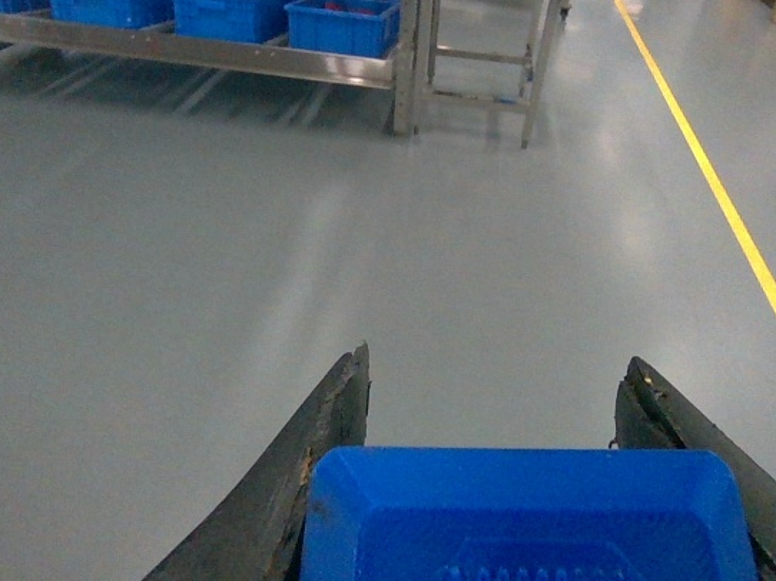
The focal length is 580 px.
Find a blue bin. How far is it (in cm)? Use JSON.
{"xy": [395, 513], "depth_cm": 6.4}
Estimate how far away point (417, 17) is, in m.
2.27
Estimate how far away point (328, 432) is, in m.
0.07
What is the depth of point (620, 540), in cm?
6.4
